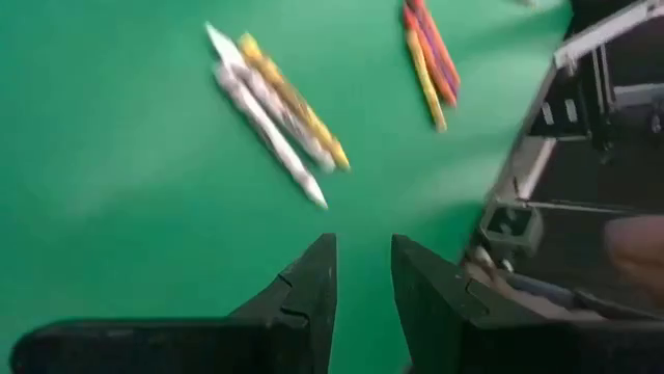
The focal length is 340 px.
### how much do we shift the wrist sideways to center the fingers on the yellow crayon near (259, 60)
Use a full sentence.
In the left-right direction, the yellow crayon near (259, 60) is displaced from the claw by 4.8 centimetres to the left.

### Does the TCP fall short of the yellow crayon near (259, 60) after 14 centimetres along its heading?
No

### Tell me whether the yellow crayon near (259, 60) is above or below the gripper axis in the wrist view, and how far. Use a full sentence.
In the end effector frame, the vertical misalignment between the approach axis and the yellow crayon near (259, 60) is 5.9 centimetres up.

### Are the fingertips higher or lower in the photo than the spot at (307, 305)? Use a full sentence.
The fingertips are higher in the photo.

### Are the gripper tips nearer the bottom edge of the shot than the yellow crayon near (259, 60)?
Yes.

